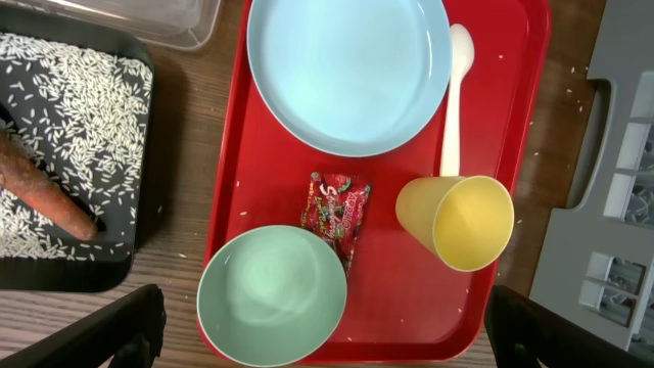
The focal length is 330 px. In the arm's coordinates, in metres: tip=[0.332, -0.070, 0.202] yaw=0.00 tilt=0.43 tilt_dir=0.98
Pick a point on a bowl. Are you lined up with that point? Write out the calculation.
Bowl: pixel (273, 286)
Where the gripper would land: (268, 199)
Offset right in the picture: about 0.004 m
Offset up in the picture: about -0.082 m
Picture right, in the arm's axes = (cos(yaw), sin(yaw)) = (cos(0.00), sin(0.00)) = (1.000, 0.000)
Picture up, in the arm's axes = (-sin(yaw), cos(yaw)) = (0.000, 1.000)
Move = offset right * picture right + offset up * picture up = 0.004 * (1.000, 0.000) + (-0.082) * (0.000, 1.000) = (0.004, -0.082) m
Target = tip + move = (0.332, -0.070) + (0.004, -0.082) = (0.336, -0.152) m
Distance to move = sqrt(0.004^2 + (-0.082)^2) = 0.082 m
Lined up (within 0.02 m)? 0.082 >= 0.02, so no
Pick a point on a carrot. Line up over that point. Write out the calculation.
Carrot: pixel (24, 180)
Where the gripper would land: (268, 199)
Offset right in the picture: about -0.172 m
Offset up in the picture: about 0.021 m
Picture right, in the arm's axes = (cos(yaw), sin(yaw)) = (cos(0.00), sin(0.00)) = (1.000, 0.000)
Picture up, in the arm's axes = (-sin(yaw), cos(yaw)) = (0.000, 1.000)
Move = offset right * picture right + offset up * picture up = -0.172 * (1.000, 0.000) + 0.021 * (0.000, 1.000) = (-0.172, 0.021) m
Target = tip + move = (0.332, -0.070) + (-0.172, 0.021) = (0.160, -0.049) m
Distance to move = sqrt((-0.172)^2 + 0.021^2) = 0.173 m
Lined up to begin with (within 0.02 m)? 0.173 >= 0.02, so no
